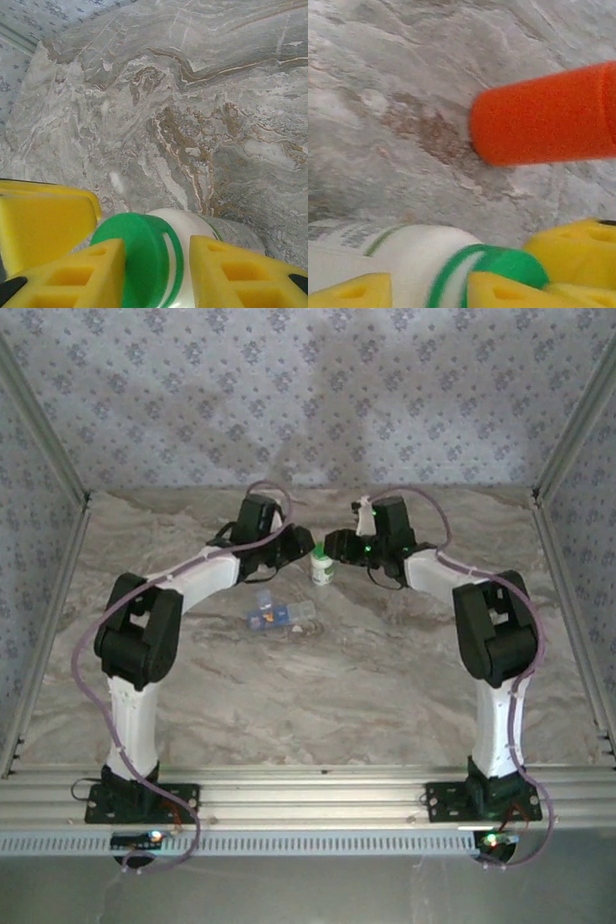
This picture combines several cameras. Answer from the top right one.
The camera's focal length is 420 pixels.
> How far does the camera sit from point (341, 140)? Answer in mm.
198mm
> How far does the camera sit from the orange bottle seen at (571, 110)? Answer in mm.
222mm
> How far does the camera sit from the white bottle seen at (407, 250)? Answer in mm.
119mm
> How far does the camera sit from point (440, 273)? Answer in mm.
110mm
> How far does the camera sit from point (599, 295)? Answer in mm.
106mm
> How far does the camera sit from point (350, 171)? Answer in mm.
200mm
